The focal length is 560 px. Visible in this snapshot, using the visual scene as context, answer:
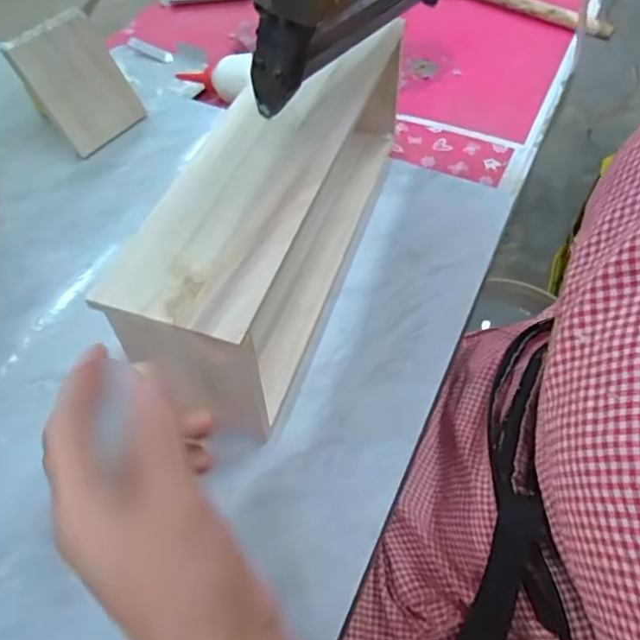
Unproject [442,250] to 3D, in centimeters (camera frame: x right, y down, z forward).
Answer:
(10.5, -6.0, 47.5)

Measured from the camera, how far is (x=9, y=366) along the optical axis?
0.413 m

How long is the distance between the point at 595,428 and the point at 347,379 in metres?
0.226

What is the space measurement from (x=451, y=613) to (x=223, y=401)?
183 mm

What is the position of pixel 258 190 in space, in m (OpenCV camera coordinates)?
(-0.037, -0.079, 0.335)

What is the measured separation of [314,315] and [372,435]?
0.338 ft

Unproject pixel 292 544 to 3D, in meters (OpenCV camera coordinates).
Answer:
(-0.016, 0.131, 0.335)

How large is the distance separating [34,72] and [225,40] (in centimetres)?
28.3

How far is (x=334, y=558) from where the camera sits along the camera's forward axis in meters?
0.334

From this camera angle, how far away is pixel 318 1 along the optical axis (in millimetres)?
238

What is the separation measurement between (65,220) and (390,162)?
12.10 inches

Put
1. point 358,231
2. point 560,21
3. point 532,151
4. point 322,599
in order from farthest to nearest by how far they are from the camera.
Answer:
point 560,21, point 532,151, point 358,231, point 322,599

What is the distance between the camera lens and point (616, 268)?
199 mm

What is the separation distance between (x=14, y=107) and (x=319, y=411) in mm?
495

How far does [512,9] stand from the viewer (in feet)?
2.326

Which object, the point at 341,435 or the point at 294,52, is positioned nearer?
the point at 294,52

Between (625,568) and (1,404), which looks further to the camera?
(1,404)

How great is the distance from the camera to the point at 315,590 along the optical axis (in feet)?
1.062

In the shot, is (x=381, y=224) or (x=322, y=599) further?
(x=381, y=224)

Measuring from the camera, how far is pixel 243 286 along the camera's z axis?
0.292m

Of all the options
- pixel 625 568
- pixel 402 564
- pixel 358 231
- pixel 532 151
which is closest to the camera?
pixel 625 568

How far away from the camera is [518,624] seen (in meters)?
0.309

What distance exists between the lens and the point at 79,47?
1.730 ft
